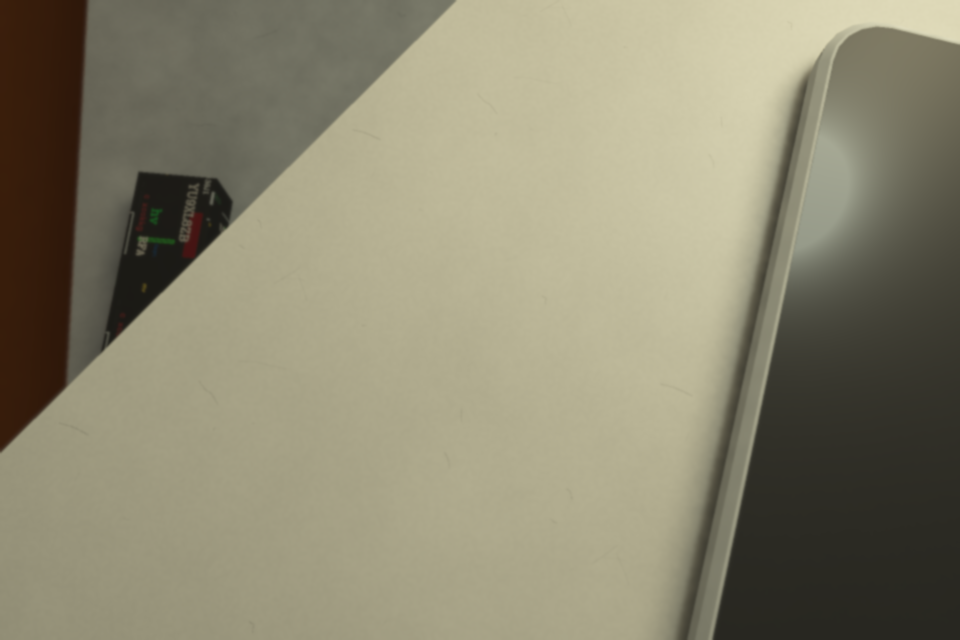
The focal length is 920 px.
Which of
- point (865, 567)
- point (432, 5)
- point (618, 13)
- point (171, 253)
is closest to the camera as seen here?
point (865, 567)

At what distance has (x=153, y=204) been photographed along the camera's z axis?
1.666 ft

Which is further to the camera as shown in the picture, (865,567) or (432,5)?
(432,5)

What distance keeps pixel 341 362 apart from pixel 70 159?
0.95 metres

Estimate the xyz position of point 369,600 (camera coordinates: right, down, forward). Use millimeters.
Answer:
(-17, 43, 143)

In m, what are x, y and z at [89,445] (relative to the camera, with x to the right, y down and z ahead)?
(-0.063, 0.020, 0.149)

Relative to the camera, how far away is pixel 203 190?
1.672 feet

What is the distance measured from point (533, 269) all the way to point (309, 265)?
0.125 feet

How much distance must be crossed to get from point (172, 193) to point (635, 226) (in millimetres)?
406

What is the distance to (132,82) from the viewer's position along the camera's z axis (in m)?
0.57

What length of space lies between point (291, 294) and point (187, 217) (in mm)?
377

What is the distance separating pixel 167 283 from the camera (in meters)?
0.50

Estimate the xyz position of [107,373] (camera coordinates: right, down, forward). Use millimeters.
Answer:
(-62, 9, 152)

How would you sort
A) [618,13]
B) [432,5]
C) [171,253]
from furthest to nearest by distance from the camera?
[432,5], [171,253], [618,13]

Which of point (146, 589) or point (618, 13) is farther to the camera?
point (618, 13)

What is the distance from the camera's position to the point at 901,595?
0.442 feet

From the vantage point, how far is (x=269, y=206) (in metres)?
0.16

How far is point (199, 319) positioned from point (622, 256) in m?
0.07

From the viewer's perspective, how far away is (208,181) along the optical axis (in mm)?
511

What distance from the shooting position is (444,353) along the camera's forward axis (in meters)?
0.15

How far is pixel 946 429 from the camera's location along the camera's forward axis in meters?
0.14

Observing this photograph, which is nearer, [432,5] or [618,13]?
[618,13]

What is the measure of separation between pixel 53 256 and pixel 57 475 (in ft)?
2.87
